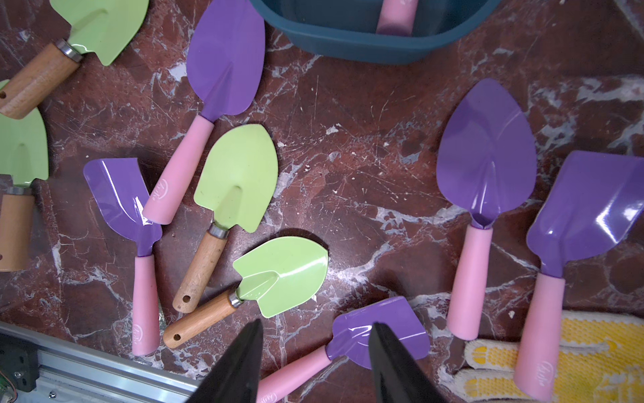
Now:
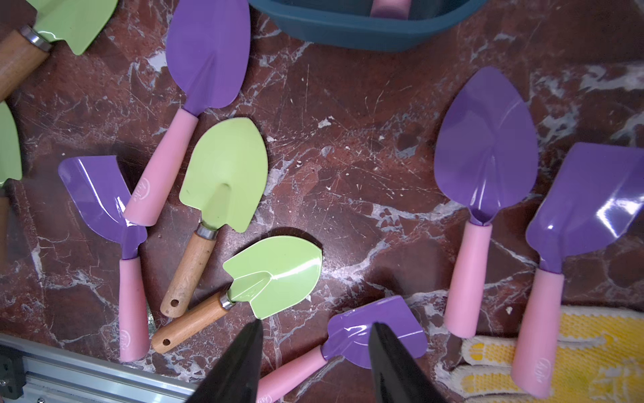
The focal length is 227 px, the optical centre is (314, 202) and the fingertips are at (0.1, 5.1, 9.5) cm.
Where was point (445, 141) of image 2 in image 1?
[447, 149]
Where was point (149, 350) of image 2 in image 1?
[158, 346]
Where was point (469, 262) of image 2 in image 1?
[471, 265]
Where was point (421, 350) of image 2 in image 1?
[423, 351]
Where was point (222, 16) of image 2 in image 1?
[239, 32]
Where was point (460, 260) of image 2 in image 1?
[462, 263]
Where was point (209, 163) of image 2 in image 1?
[223, 166]
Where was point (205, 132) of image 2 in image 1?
[220, 137]
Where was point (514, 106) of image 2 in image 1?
[515, 116]
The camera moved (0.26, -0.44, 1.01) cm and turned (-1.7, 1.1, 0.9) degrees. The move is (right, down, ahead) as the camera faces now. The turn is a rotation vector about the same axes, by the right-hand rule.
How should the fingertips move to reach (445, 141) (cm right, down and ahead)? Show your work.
In image 1: (447, 149)
Lens distortion: small
Without the rotation = (447, 149) rotated by (1.7, -1.1, -0.9) degrees = (441, 140)
Shift in x = 441 - 445 = -4 px, too small to triangulate
Depth by eye ≈ 18.2 cm
Right of the camera ≈ 10.5 cm
Down from the camera ≈ -4.5 cm
From the fingertips = (right, down, depth) - fingertips = (10.5, -4.5, 18.2) - (0.1, 5.1, 9.5) = (10.4, -9.6, 8.7) cm
Between the fingers? no
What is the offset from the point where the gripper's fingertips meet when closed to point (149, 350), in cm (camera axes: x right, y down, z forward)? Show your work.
In image 1: (158, 346)
Lens distortion: small
Without the rotation = (158, 346) rotated by (1.7, -1.1, -0.9) degrees = (157, 341)
Shift in y = 341 - 350 = -9 px, too small to triangulate
Depth by eye ≈ 25.2 cm
Right of the camera ≈ -18.5 cm
Down from the camera ≈ 15.3 cm
From the fingertips = (right, down, depth) - fingertips = (-18.5, 15.3, 25.2) - (0.1, 5.1, 9.5) = (-18.6, 10.2, 15.7) cm
Between the fingers? no
